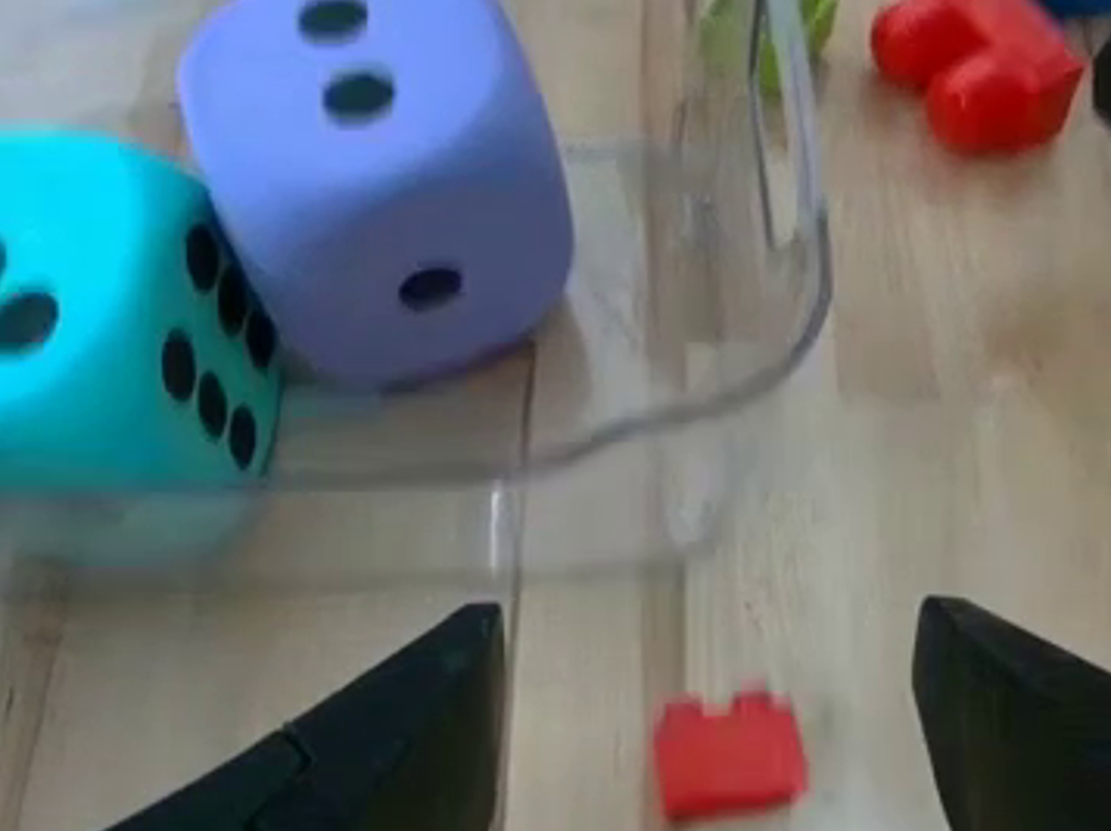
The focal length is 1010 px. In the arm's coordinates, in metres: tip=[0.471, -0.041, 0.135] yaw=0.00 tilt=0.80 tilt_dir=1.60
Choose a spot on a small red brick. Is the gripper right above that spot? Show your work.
Small red brick: pixel (729, 757)
Spot straight below the gripper: (691, 793)
Error right in the picture: about 0.008 m
Error up in the picture: about 0.007 m
Picture right, in the arm's axes = (cos(yaw), sin(yaw)) = (cos(0.00), sin(0.00)) = (1.000, 0.000)
Picture up, in the arm's axes = (-sin(yaw), cos(yaw)) = (0.000, 1.000)
Move = error right * picture right + error up * picture up = 0.008 * (1.000, 0.000) + 0.007 * (0.000, 1.000) = (0.008, 0.007) m
Target = tip + move = (0.471, -0.041) + (0.008, 0.007) = (0.479, -0.034) m
Distance to move = sqrt(0.008^2 + 0.007^2) = 0.011 m
Lined up (within 0.02 m)? 0.011 < 0.02, so yes
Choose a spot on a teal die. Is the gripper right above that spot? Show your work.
Teal die: pixel (14, 315)
Spot straight below the gripper: (691, 793)
Error right in the picture: about -0.140 m
Error up in the picture: about 0.088 m
Picture right, in the arm's axes = (cos(yaw), sin(yaw)) = (cos(0.00), sin(0.00)) = (1.000, 0.000)
Picture up, in the arm's axes = (-sin(yaw), cos(yaw)) = (0.000, 1.000)
Move = error right * picture right + error up * picture up = -0.140 * (1.000, 0.000) + 0.088 * (0.000, 1.000) = (-0.140, 0.088) m
Target = tip + move = (0.471, -0.041) + (-0.140, 0.088) = (0.331, 0.047) m
Distance to move = sqrt((-0.140)^2 + 0.088^2) = 0.165 m
Lined up (within 0.02 m)? 0.165 >= 0.02, so no
